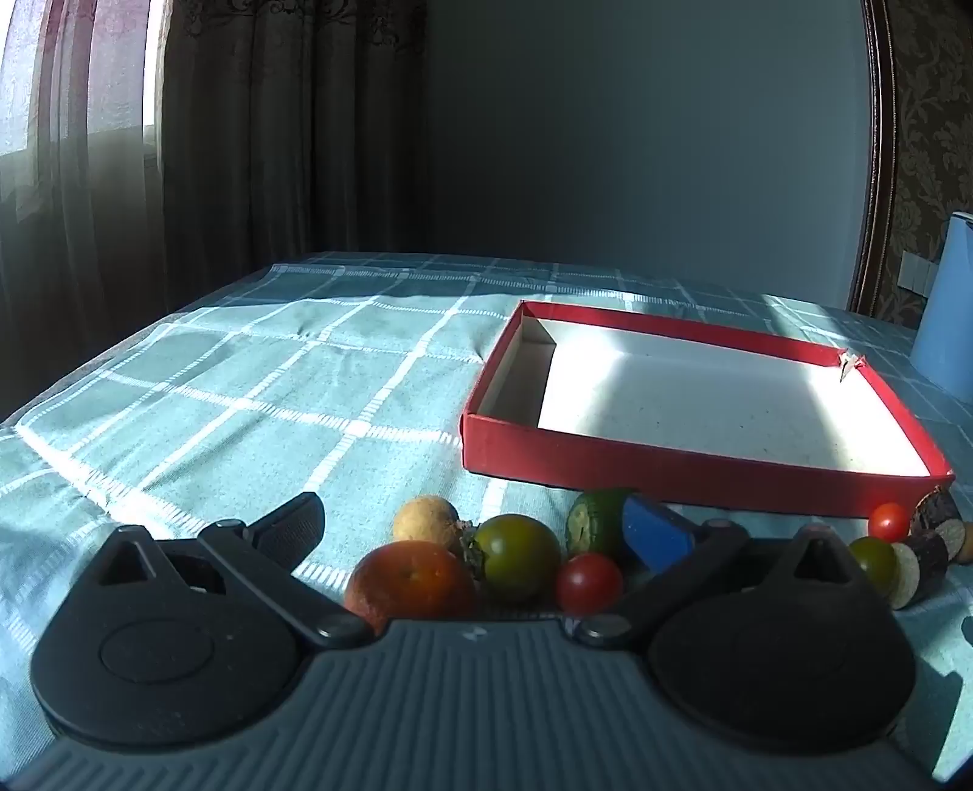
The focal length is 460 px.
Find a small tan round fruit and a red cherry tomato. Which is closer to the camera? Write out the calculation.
Small tan round fruit: pixel (426, 518), depth ≈ 16.3 cm
Red cherry tomato: pixel (588, 583), depth ≈ 13.9 cm
Compare the depths: 13.9 < 16.3
Closer: red cherry tomato
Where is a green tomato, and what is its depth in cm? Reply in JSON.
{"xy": [517, 557], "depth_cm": 14.8}
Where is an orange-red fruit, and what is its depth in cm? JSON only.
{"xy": [411, 581], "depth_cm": 12.9}
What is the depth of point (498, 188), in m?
1.19
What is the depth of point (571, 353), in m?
0.35
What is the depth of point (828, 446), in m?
0.24
